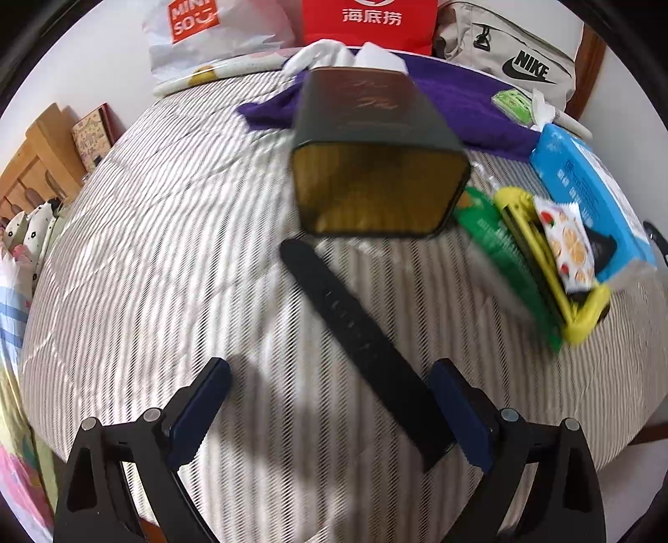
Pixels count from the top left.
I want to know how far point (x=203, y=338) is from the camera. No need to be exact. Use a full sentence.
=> The depth at point (x=203, y=338) is 118 mm.
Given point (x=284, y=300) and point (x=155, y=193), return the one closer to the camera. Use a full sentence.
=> Comparing point (x=284, y=300) and point (x=155, y=193), the smaller distance from the camera belongs to point (x=284, y=300).
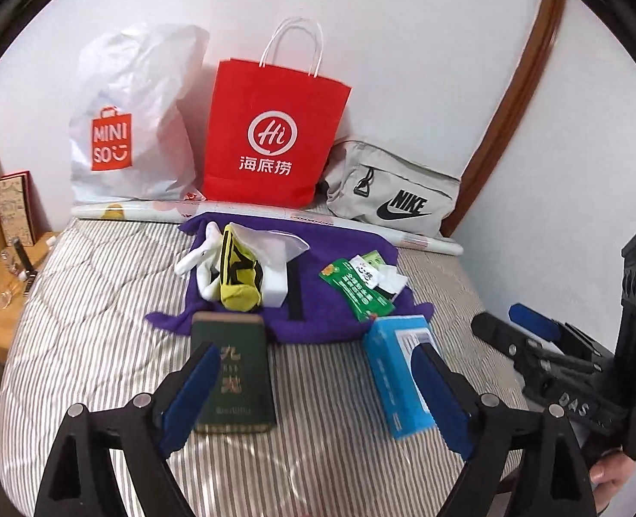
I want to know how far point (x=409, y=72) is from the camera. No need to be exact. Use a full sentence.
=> The depth at point (x=409, y=72) is 472 mm.
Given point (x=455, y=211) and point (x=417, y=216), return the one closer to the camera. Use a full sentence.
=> Comparing point (x=455, y=211) and point (x=417, y=216), the smaller distance from the camera belongs to point (x=417, y=216).
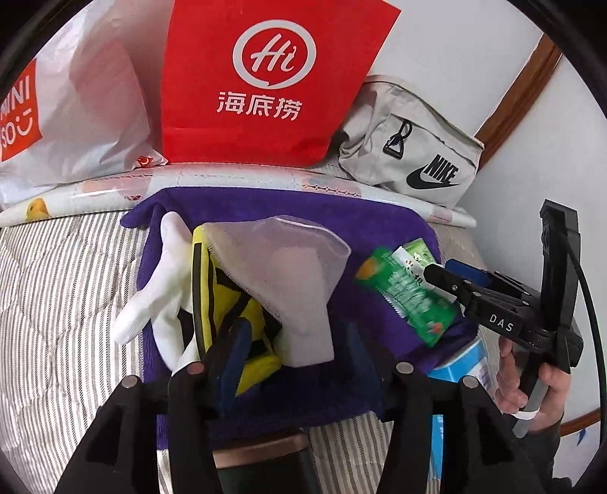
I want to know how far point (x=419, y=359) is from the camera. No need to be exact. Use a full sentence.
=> The depth at point (x=419, y=359) is 198 mm.
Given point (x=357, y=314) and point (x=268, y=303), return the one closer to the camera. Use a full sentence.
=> Comparing point (x=357, y=314) and point (x=268, y=303), the smaller distance from the camera belongs to point (x=268, y=303).
